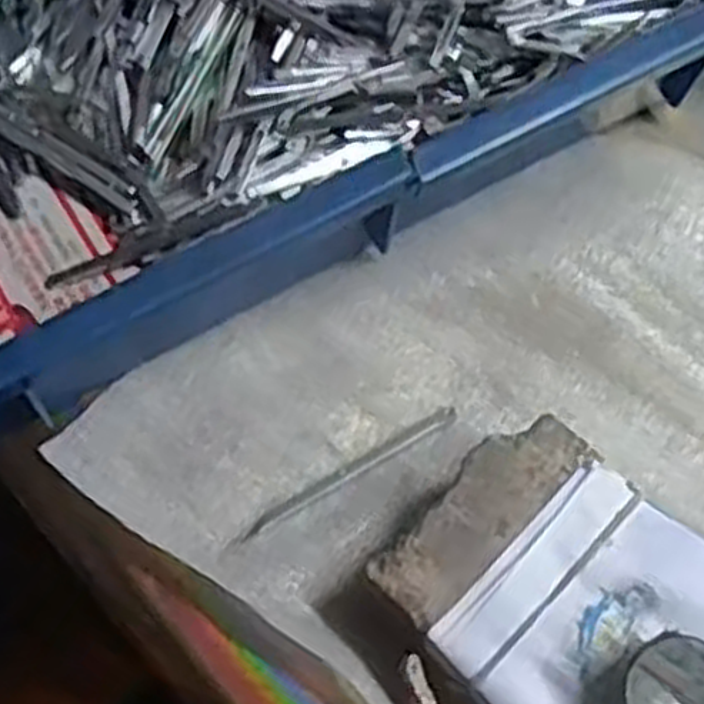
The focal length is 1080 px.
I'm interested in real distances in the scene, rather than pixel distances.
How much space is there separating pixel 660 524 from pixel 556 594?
44mm

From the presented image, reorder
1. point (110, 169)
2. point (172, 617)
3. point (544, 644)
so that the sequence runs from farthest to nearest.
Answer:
point (110, 169)
point (172, 617)
point (544, 644)

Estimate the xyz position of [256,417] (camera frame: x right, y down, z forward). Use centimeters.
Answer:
(-3.7, 2.6, 41.5)

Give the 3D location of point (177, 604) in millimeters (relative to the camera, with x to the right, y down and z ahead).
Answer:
(-66, 95, 401)

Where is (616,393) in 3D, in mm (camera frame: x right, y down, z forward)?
(104, 17, 428)

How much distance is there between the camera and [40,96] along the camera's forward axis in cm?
45.4

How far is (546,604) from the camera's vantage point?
353mm

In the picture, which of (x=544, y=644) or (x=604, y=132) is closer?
(x=544, y=644)

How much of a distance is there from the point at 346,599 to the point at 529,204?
0.176 meters

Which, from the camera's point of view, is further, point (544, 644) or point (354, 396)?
point (354, 396)

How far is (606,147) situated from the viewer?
0.465m

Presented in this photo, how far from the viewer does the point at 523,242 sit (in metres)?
0.435

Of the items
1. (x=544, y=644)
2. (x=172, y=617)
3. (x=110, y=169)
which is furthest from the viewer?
(x=110, y=169)

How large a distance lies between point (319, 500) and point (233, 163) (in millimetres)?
135

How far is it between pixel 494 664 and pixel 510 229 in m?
0.178

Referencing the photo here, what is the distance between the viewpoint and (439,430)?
1.375 ft

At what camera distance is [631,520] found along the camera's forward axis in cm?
36.5

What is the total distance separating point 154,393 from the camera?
0.416 m

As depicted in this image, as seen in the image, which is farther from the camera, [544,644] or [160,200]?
[160,200]

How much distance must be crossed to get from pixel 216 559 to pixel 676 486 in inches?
6.94

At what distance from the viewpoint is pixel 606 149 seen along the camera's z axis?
1.522 ft

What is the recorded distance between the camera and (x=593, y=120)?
1.548ft

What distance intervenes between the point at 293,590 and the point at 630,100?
25.3 cm
